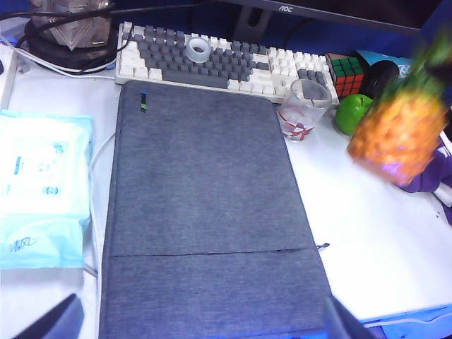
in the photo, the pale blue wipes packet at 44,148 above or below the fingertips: above
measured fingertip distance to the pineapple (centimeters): 36.9
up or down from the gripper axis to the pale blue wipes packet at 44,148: down
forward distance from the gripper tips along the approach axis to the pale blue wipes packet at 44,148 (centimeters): 28.9
